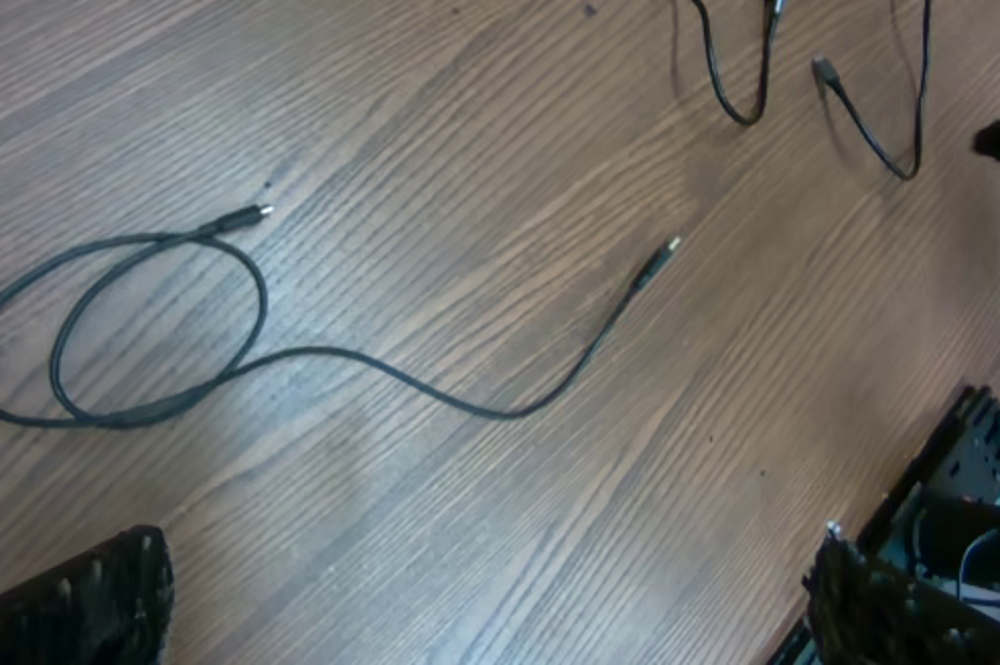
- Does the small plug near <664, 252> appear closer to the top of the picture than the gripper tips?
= yes
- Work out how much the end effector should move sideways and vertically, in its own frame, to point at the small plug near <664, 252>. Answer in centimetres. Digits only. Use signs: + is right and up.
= [11.8, -8.6]
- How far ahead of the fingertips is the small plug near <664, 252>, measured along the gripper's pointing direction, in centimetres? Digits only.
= 38.7
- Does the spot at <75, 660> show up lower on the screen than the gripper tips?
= yes
